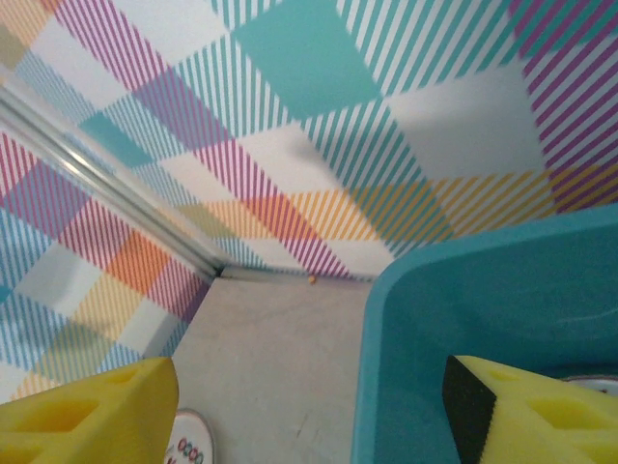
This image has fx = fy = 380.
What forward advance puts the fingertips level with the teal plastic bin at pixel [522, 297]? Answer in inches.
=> 5.7 in
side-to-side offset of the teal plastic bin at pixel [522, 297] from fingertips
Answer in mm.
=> Right by 147 mm
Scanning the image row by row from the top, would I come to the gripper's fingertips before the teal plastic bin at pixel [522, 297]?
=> No
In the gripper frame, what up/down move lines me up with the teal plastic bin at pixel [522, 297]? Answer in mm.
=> Down by 81 mm
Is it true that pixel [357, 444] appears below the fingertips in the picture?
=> Yes
